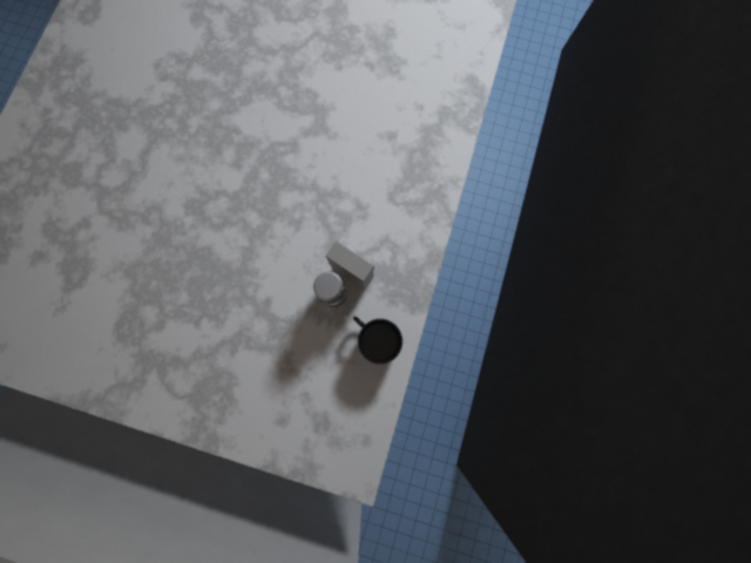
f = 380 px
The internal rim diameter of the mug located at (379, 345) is 3.1 inches.
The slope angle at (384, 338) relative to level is 0°.
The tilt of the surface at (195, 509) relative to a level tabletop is 90°.
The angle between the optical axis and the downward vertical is 10°.
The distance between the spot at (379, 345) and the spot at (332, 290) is 7.3 inches.
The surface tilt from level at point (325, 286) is 0°.
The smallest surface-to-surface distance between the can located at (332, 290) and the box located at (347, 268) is 0.7 inches.
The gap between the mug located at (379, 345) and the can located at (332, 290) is 1.5 inches.
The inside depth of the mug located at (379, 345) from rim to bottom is 2.8 inches.
